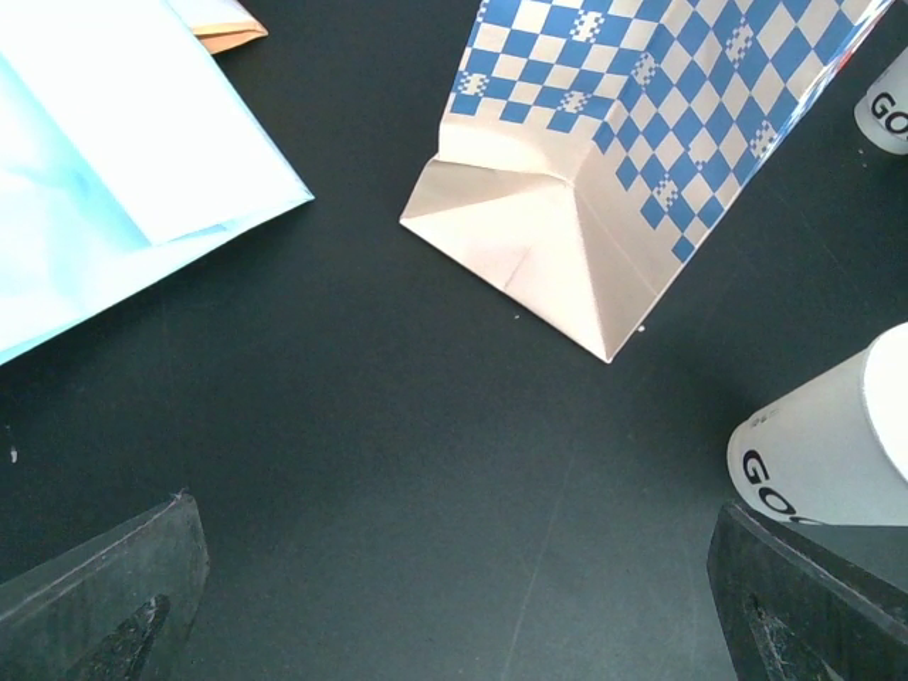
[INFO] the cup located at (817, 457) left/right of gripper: Right.
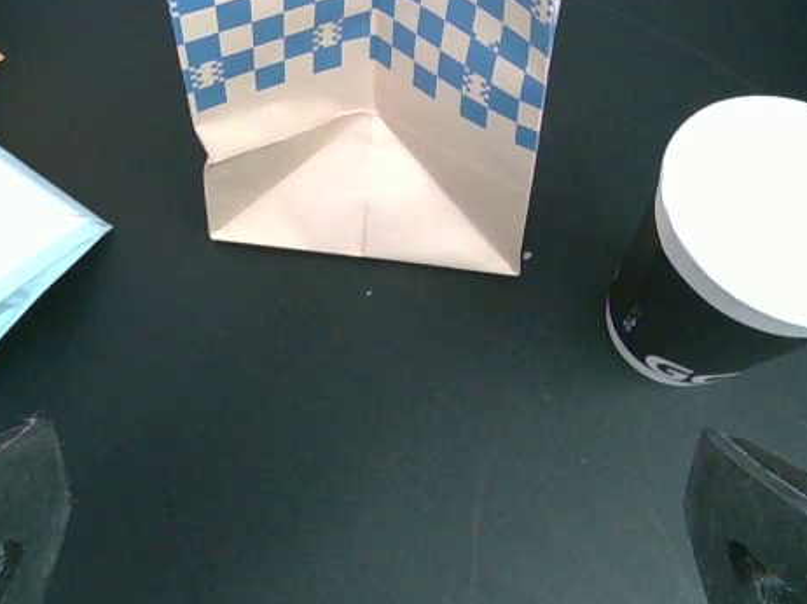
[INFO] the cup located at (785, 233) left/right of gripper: Right.
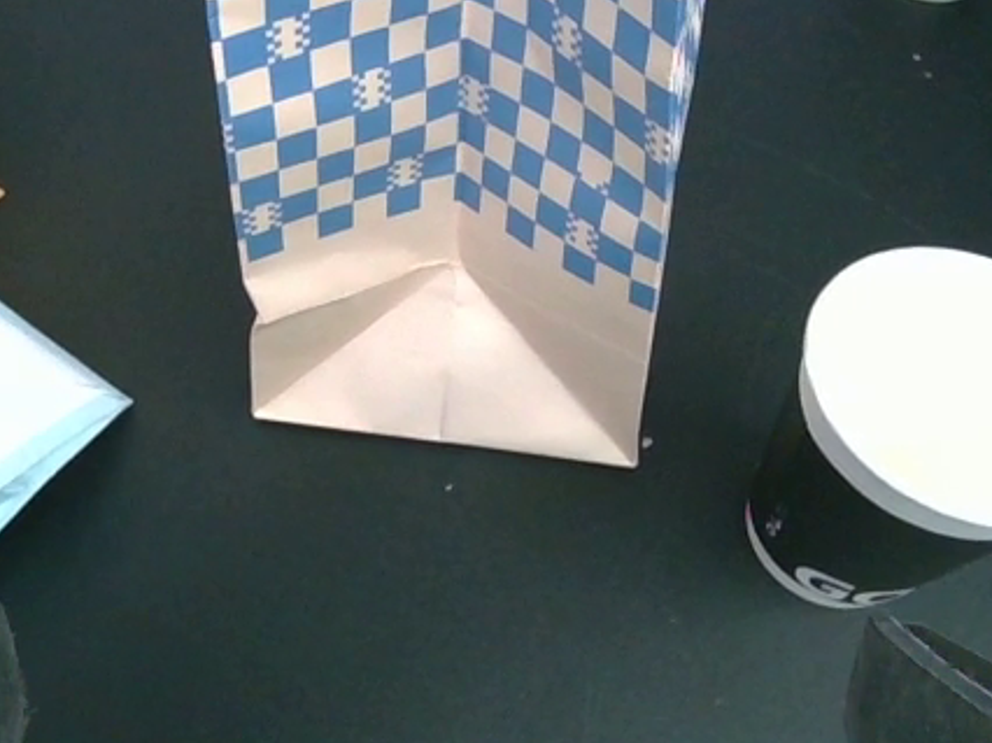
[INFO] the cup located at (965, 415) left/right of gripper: Right.
